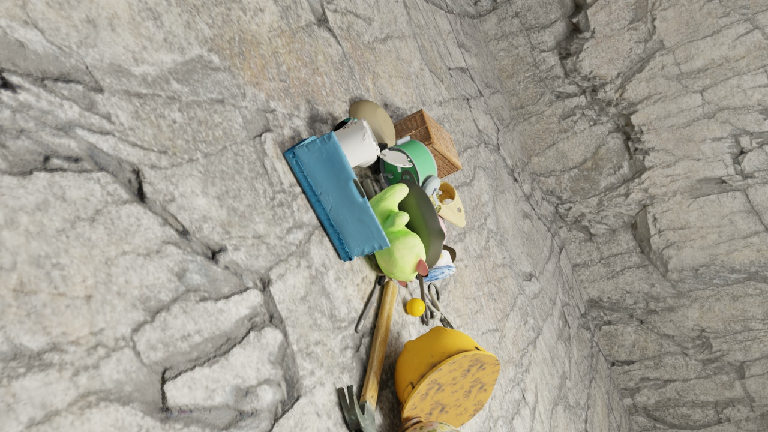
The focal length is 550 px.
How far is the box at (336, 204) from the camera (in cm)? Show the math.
Edges: (306, 138), (365, 256)
True size across the view ≈ 23.7 cm
Size in the image = √((365 − 306)² + (256 − 138)²) = 132 px
Depth = focal length × true size ÷ size in the image = 550 × 23.7 ÷ 132 = 98.8 cm
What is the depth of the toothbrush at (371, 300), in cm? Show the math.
Edges: (383, 275), (356, 333)
True size across the view ≈ 12.2 cm
Size in the image = √((383 − 356)² + (333 − 275)²) = 64 px
Depth = focal length × true size ÷ size in the image = 550 × 12.2 ÷ 64 = 104.8 cm
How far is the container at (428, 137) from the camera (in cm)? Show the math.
Edges: (403, 118), (460, 169)
True size across the view ≈ 19.7 cm
Size in the image = √((460 − 403)² + (169 − 118)²) = 76 px
Depth = focal length × true size ÷ size in the image = 550 × 19.7 ÷ 76 = 142.6 cm
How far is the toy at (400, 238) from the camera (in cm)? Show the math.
Edges: (380, 192), (406, 286)
True size across the view ≈ 19.5 cm
Size in the image = √((406 − 380)² + (286 − 192)²) = 98 px
Depth = focal length × true size ÷ size in the image = 550 × 19.5 ÷ 98 = 109.4 cm
